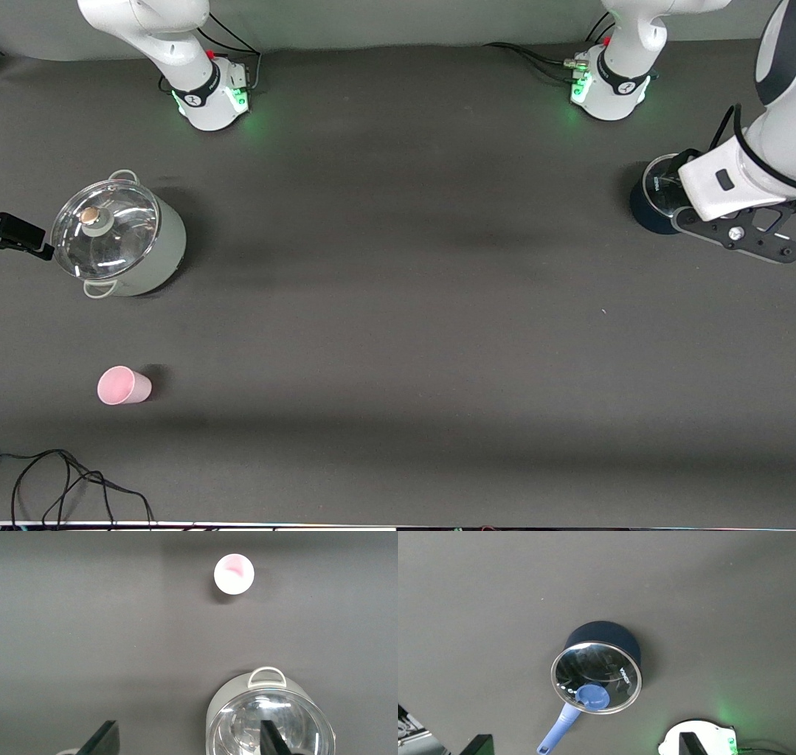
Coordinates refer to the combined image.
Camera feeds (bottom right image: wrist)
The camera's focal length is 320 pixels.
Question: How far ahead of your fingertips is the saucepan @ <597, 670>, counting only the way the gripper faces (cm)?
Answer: 41

